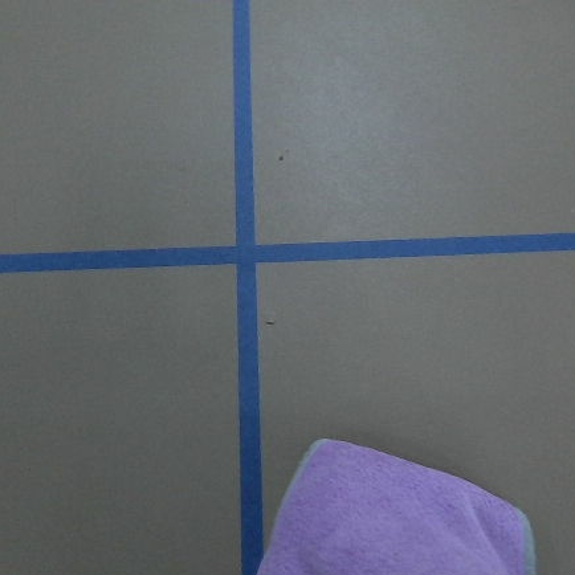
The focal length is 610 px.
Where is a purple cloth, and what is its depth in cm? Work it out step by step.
Position in the image: (388, 546)
Opposite edges: (270, 537), (529, 537)
Size in pixels = 529 - 270 = 259 px
Physical size ≈ 11.4 cm
Distance from the camera = focal length * physical size / size in pixels = 610 * 11.4 / 259 = 26.8 cm
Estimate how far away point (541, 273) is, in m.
0.32
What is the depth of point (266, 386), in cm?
30.2
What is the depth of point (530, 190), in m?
0.34
